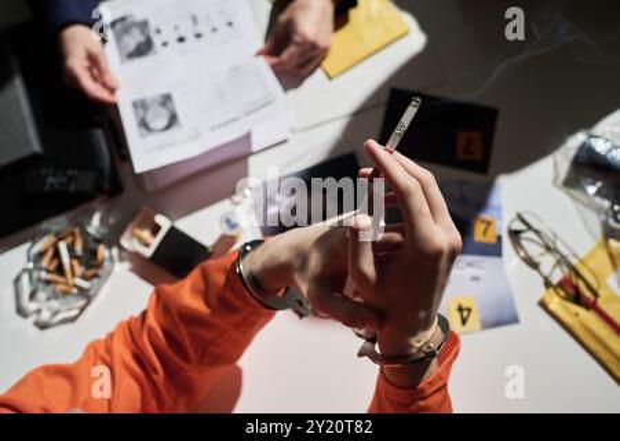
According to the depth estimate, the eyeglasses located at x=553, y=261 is 36 inches from the camera.
